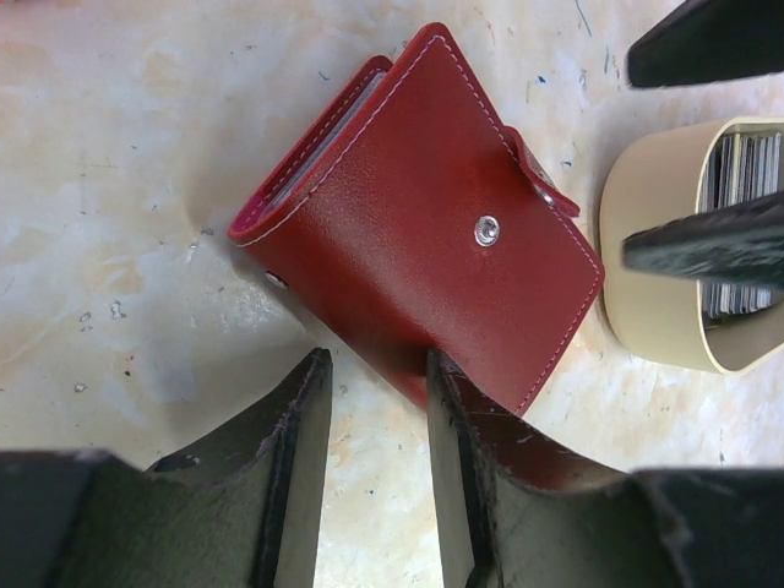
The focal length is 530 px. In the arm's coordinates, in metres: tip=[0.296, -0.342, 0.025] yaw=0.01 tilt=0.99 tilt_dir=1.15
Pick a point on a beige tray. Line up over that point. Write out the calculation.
Beige tray: at (651, 196)
Where the gripper would land: (375, 362)
Error right in the picture ≈ 0.114 m
Error up in the picture ≈ 0.056 m
Picture right, in the arm's axes = (cos(yaw), sin(yaw)) = (cos(0.01), sin(0.01)) = (1.000, 0.010)
Picture up, in the arm's axes = (-sin(yaw), cos(yaw)) = (-0.010, 1.000)
Move = error right * picture right + error up * picture up = 0.114 * (1.000, 0.010) + 0.056 * (-0.010, 1.000) = (0.113, 0.057) m
New position = tip + move = (0.296, -0.342) + (0.113, 0.057) = (0.409, -0.285) m
Distance to move = sqrt(0.113^2 + 0.057^2) = 0.127 m
Lined up already (within 0.02 m)? 0.127 >= 0.02, so no
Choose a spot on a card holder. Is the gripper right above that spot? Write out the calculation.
Card holder: at (419, 239)
Where the gripper would land: (375, 362)
Error right in the picture ≈ 0.003 m
Error up in the picture ≈ 0.033 m
Picture right, in the arm's axes = (cos(yaw), sin(yaw)) = (cos(0.01), sin(0.01)) = (1.000, 0.010)
Picture up, in the arm's axes = (-sin(yaw), cos(yaw)) = (-0.010, 1.000)
Move = error right * picture right + error up * picture up = 0.003 * (1.000, 0.010) + 0.033 * (-0.010, 1.000) = (0.003, 0.033) m
New position = tip + move = (0.296, -0.342) + (0.003, 0.033) = (0.299, -0.309) m
Distance to move = sqrt(0.003^2 + 0.033^2) = 0.033 m
Lined up (within 0.02 m)? 0.033 >= 0.02, so no
